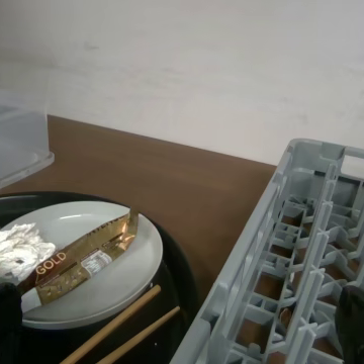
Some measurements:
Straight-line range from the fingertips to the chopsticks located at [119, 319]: 22 centimetres.
